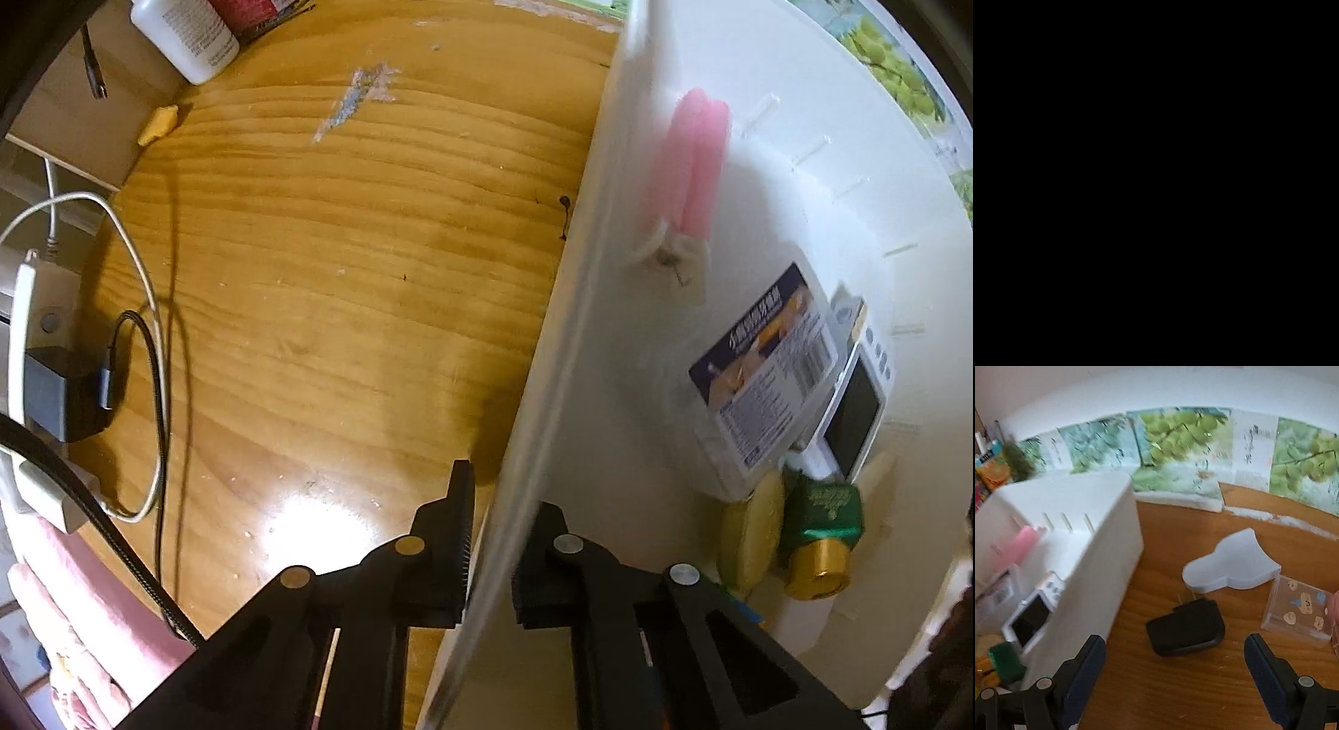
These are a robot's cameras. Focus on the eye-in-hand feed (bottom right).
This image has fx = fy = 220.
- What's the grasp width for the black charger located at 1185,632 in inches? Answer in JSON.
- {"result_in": 1.5}
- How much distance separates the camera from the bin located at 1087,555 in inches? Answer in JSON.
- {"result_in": 5.1}
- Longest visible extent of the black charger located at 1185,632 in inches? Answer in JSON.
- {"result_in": 2.3}
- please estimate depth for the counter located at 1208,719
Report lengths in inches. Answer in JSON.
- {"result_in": 5.7}
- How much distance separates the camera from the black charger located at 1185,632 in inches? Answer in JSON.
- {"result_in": 6.4}
